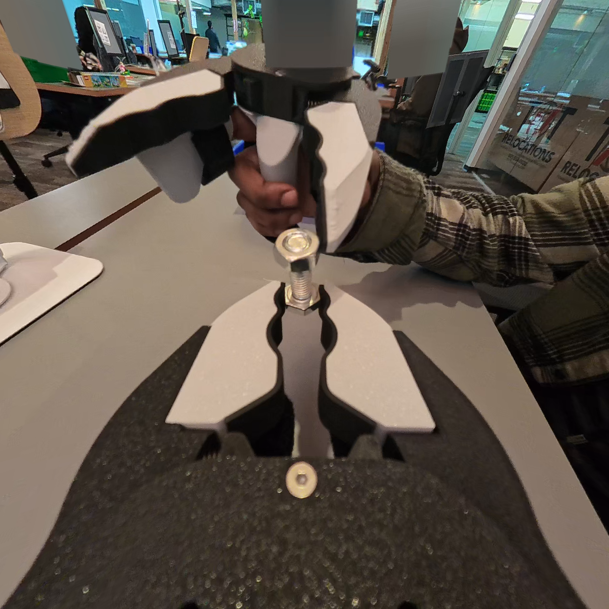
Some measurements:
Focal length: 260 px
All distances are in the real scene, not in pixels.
Straight-line distance, point (32,166) to point (65,488): 3611 millimeters.
The distance between the lens and point (363,150) is 112 millimeters.
Point (576,485) lies at a distance from point (594,33) of about 4341 millimeters.
In this image, point (576,485) is behind point (4,563) by roughly 52 millimeters.
From the lens, point (65,488) is about 170 millimeters away.
Ranking point (32,166) and point (10,474) by depth, the farther comes out as point (32,166).
In this image, the depth of point (594,33) is roughly 2428 millimeters.
